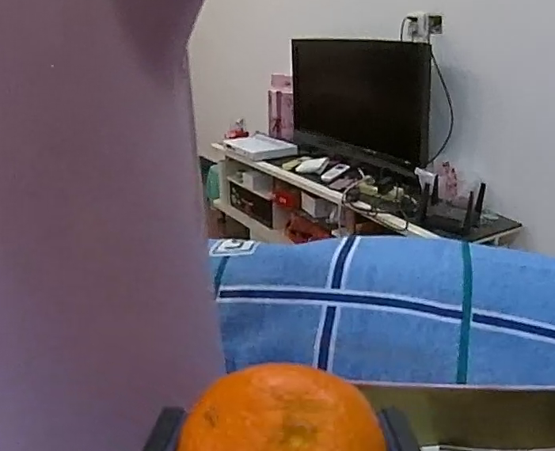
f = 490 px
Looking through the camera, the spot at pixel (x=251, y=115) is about 2.85 m away.
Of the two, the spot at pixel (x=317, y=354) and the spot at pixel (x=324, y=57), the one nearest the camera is the spot at pixel (x=317, y=354).
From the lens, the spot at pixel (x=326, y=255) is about 0.30 m away.
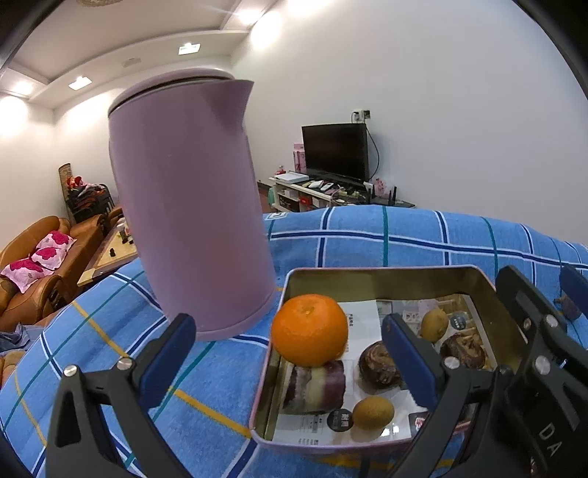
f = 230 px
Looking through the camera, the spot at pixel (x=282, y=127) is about 2.51 m away.
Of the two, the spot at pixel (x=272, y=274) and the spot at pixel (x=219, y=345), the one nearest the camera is the spot at pixel (x=219, y=345).
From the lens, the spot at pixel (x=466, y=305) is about 0.18 m away.
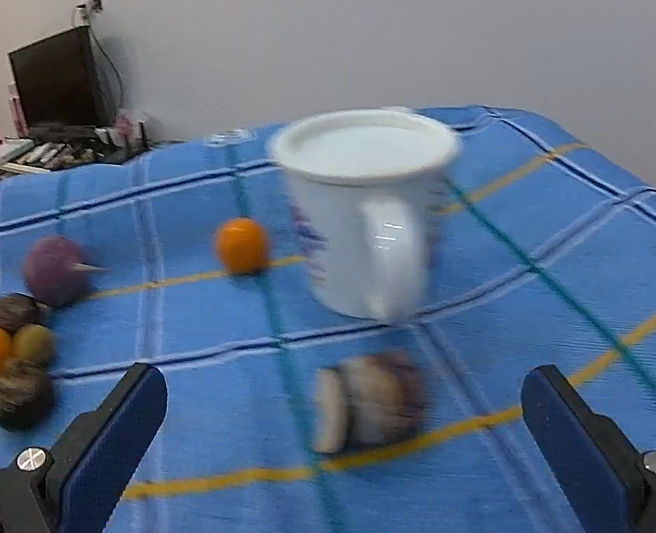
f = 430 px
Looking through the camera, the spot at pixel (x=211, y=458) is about 0.17 m away.
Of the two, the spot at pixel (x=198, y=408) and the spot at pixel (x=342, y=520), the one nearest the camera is the spot at pixel (x=342, y=520).
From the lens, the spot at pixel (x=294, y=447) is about 0.18 m away.
